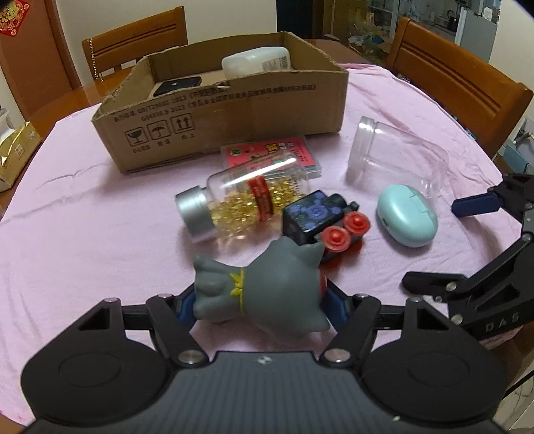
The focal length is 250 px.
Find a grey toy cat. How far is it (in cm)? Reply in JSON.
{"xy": [280, 289], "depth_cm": 11.5}
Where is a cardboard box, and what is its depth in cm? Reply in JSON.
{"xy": [143, 131], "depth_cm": 20.3}
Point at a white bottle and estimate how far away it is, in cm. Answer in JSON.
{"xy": [260, 59], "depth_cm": 28.2}
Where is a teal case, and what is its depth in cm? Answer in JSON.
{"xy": [407, 214], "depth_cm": 16.8}
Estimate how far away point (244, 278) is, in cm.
12.4
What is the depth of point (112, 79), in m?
0.464
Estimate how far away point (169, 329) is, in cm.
7.3
